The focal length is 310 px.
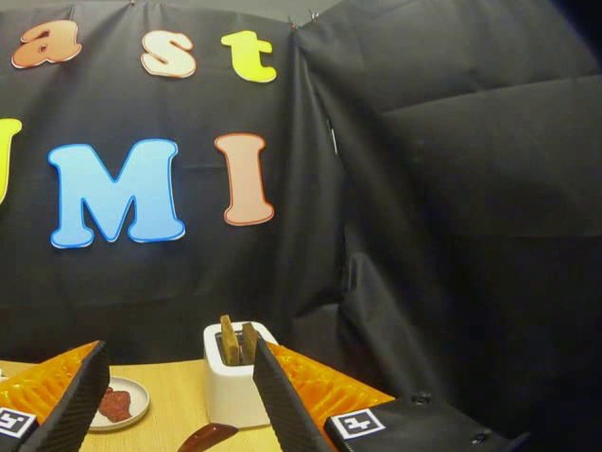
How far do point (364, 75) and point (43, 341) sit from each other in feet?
4.450

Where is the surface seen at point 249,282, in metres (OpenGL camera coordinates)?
(-0.152, -0.194, -0.910)

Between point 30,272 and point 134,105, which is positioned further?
point 134,105

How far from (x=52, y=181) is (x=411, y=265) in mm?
1039

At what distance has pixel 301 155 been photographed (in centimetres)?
100.7

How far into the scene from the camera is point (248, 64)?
949 millimetres

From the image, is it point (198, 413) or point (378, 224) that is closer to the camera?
point (198, 413)

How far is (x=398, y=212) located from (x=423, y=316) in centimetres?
35.2

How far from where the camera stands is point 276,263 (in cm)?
97.5

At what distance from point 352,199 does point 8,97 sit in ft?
3.767

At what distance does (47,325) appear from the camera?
56.2 centimetres

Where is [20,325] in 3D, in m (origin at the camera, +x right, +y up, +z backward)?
(-0.704, -0.328, -0.512)

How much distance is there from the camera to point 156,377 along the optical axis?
1.827 ft

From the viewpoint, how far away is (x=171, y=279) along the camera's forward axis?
772 mm

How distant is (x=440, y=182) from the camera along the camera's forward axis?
0.764m

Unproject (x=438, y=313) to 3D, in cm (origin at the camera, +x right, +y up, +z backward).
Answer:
(42.3, -27.1, -78.4)

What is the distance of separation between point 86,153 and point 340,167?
2.652 ft

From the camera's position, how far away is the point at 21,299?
52.1cm

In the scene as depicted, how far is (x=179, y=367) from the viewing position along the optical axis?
62.3cm

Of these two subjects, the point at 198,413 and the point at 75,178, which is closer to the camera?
the point at 198,413

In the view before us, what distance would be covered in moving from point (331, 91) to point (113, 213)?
2.919ft
